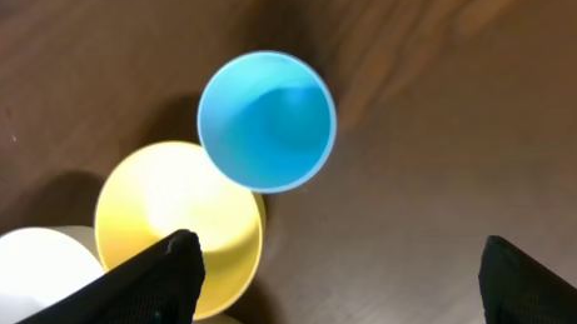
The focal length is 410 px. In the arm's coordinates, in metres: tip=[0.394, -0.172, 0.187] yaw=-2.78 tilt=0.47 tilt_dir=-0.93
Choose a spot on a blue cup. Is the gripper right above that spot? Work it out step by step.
Blue cup: pixel (267, 120)
Where the gripper would land: (375, 172)
Offset right in the picture ≈ -0.078 m
Offset up in the picture ≈ 0.037 m
Picture right, in the arm's axes = (cos(yaw), sin(yaw)) = (cos(-2.78), sin(-2.78)) = (-0.935, -0.354)
Picture up, in the arm's axes = (-sin(yaw), cos(yaw)) = (0.354, -0.935)
Move = offset right × picture right + offset up × picture up = -0.078 × (-0.935, -0.354) + 0.037 × (0.354, -0.935) = (0.086, -0.007) m
Target = tip + move = (0.394, -0.172) + (0.086, -0.007) = (0.480, -0.179) m
Distance to move = √(0.086² + (-0.007)²) = 0.086 m
Lined up (within 0.02 m)? 0.086 ≥ 0.02, so no
